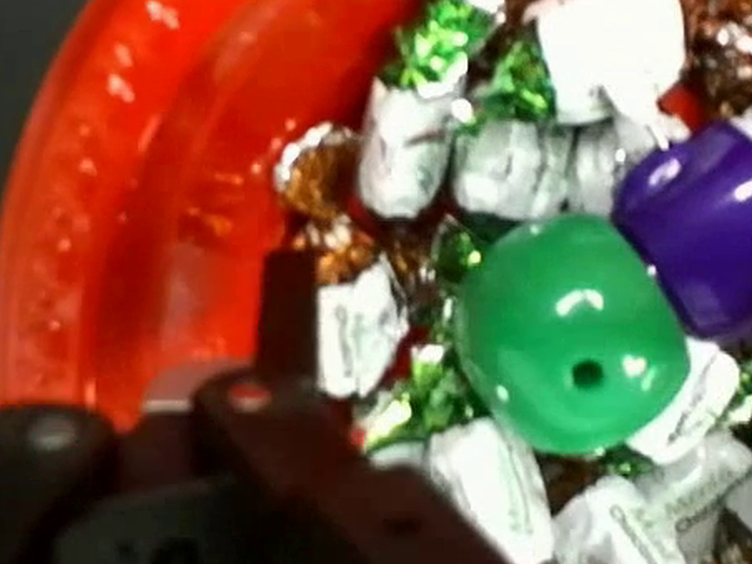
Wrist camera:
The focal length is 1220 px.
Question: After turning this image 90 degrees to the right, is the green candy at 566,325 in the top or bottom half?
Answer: bottom

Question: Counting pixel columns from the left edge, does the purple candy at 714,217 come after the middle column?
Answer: yes

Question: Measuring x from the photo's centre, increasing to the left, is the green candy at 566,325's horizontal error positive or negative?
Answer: negative

